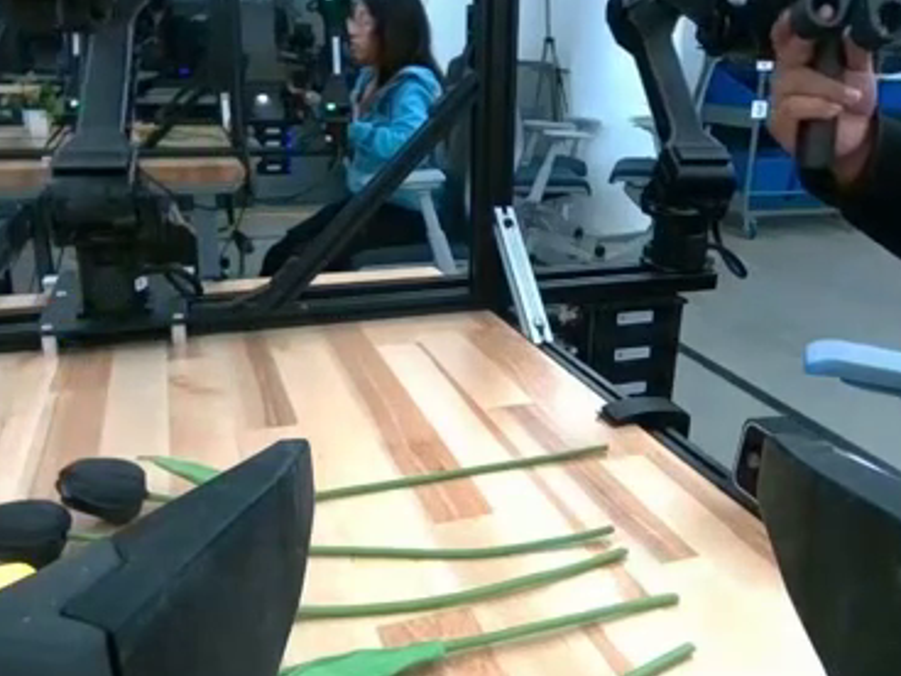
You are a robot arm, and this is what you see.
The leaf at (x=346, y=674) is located 27.6 centimetres from the end effector's fingertips.
